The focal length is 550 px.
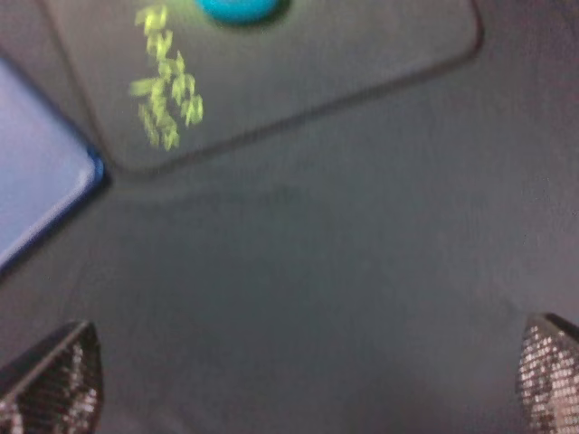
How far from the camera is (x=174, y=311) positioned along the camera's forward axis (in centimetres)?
35.0

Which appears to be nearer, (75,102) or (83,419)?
(83,419)

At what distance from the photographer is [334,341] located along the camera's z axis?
35.4 centimetres

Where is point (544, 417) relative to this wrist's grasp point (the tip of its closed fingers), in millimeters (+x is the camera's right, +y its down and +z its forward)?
(51, 12, -2)

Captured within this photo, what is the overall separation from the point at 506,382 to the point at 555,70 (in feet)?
0.657

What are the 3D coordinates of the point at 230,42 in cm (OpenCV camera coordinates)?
(-3.7, -10.6, 33.6)

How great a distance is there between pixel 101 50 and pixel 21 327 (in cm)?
17.9

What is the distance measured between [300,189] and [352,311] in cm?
8.5

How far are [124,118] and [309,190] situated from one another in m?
0.122

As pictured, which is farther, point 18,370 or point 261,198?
point 261,198

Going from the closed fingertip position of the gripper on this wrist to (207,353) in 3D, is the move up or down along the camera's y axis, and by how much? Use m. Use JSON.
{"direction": "down", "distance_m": 0.057}

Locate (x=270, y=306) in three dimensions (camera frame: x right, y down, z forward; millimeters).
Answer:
(-13, 57, 352)

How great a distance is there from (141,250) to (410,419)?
0.669 feet

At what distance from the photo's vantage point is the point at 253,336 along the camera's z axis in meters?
0.353

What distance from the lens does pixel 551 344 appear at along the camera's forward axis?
0.370 feet

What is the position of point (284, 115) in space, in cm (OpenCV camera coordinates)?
(-0.4, -6.4, 34.2)

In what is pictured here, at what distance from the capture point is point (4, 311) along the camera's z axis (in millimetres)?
348

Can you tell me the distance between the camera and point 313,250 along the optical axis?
350 mm

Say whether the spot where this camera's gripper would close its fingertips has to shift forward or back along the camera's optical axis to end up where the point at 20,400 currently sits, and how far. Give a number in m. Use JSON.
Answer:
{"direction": "back", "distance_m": 0.027}

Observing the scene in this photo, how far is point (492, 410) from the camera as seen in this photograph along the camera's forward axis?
361 mm

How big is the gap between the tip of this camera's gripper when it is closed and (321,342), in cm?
24.0

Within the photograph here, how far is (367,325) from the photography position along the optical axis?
354 mm

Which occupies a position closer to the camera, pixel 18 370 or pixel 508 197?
pixel 18 370

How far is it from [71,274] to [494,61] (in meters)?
0.295

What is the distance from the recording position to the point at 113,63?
0.335m
